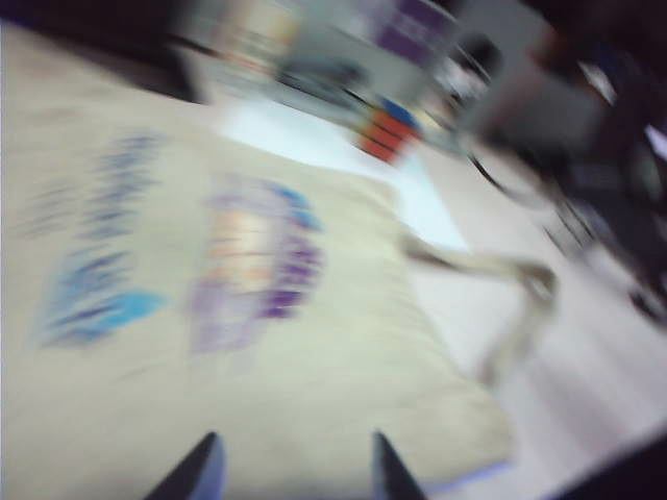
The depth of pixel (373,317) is 38.1 centimeters.
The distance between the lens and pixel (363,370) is 33.3 centimeters.
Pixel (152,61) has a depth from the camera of 51.3 centimeters.
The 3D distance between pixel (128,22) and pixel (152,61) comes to 4.5 centimeters.
